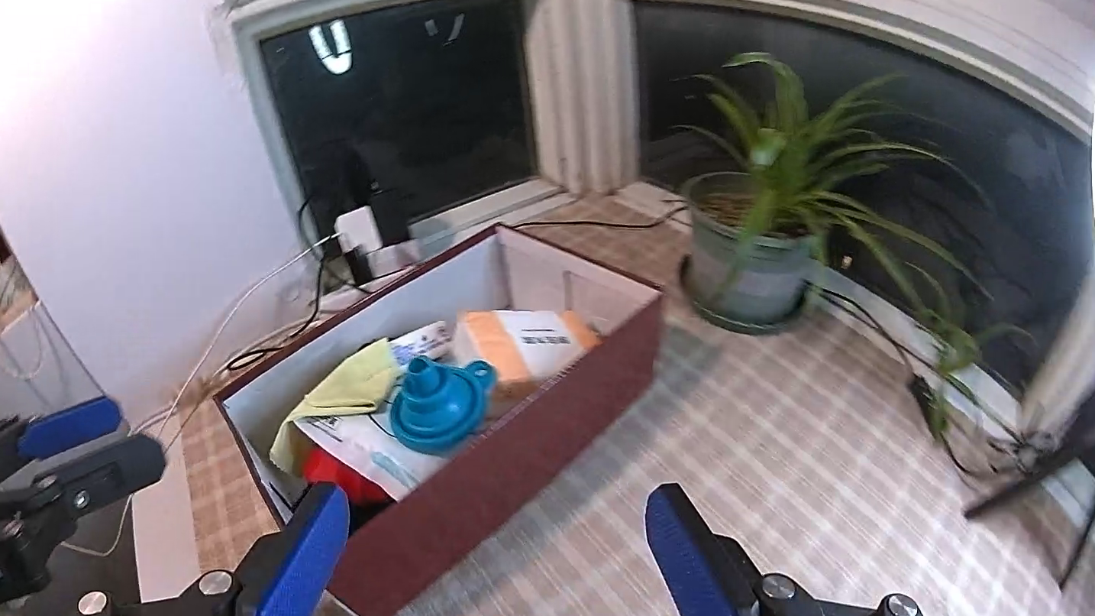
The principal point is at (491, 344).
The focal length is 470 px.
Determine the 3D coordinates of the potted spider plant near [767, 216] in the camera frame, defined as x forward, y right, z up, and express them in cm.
(29.5, 20.0, 10.7)
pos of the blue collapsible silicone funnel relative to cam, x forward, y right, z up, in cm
(27.1, -3.2, -2.4)
